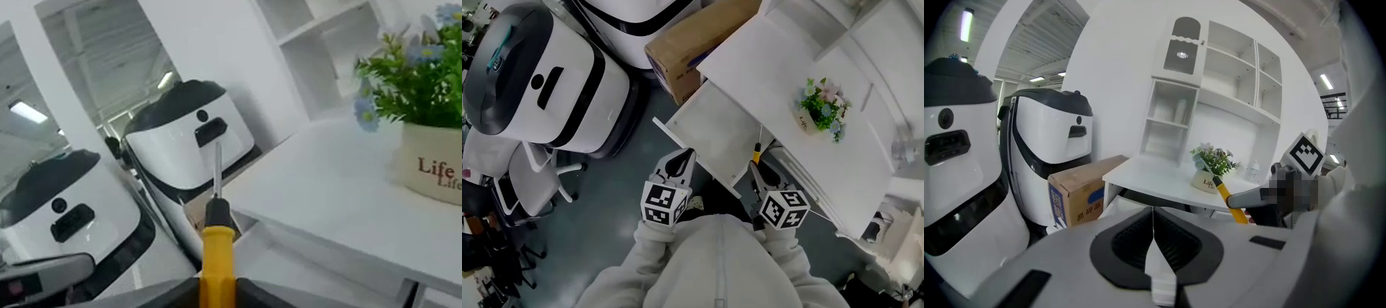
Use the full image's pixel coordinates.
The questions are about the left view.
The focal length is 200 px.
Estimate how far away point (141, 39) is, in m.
2.740
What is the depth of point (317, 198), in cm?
26.5
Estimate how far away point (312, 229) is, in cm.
22.4
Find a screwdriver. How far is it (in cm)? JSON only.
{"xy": [216, 301], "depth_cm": 9.8}
